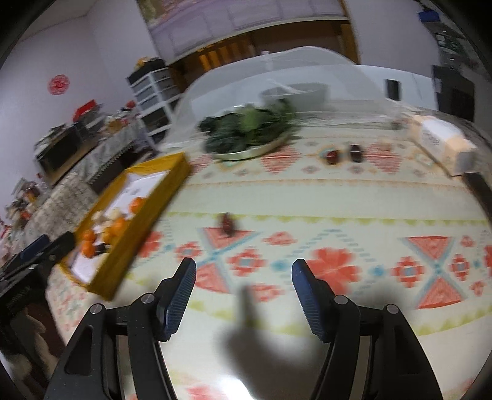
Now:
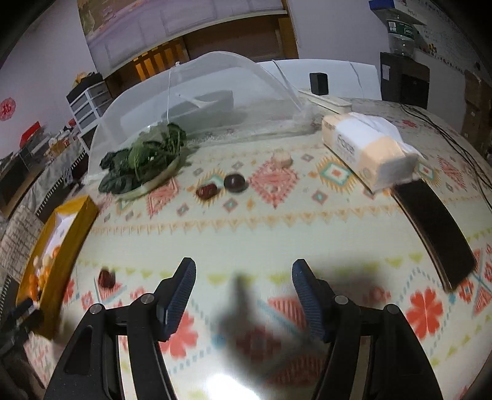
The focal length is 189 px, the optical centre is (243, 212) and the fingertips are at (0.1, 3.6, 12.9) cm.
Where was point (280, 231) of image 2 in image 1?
[403, 191]
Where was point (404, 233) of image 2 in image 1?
[475, 206]
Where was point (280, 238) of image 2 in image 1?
[405, 195]
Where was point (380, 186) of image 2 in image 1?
[456, 172]
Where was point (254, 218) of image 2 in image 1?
[381, 181]
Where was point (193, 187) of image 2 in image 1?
[315, 154]
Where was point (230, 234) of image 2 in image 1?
[366, 189]
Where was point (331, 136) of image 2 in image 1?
[418, 131]
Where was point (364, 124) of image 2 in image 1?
[442, 124]
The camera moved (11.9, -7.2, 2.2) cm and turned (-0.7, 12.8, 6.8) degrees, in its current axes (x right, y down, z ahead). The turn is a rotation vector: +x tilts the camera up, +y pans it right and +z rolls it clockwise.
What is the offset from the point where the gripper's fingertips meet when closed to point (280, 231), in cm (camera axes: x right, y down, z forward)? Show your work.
In image 1: (403, 191)
Lens distortion: too large to triangulate
Depth by eye ≈ 20.1 cm
Right of the camera = (x − centre x) × depth / focal length = (280 − 243) × 20.1 / 189 = 3.9 cm
Down from the camera = (y − centre y) × depth / focal length = (231 − 212) × 20.1 / 189 = 2.0 cm
From the fingertips = (right, down, depth) − fingertips = (3.9, 2.0, 20.1) − (0.1, 3.6, 12.9) = (3.8, -1.6, 7.2) cm
Between the fingers? no
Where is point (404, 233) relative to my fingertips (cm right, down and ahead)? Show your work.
In image 1: (475, 206)
Lens distortion: too large to triangulate
Depth by eye ≈ 15.5 cm
Right of the camera ≈ 18.3 cm
Down from the camera ≈ 2.4 cm
From the fingertips = (right, down, depth) − fingertips = (18.3, 2.4, 15.5) − (0.1, 3.6, 12.9) = (18.2, -1.2, 2.6) cm
Between the fingers? no
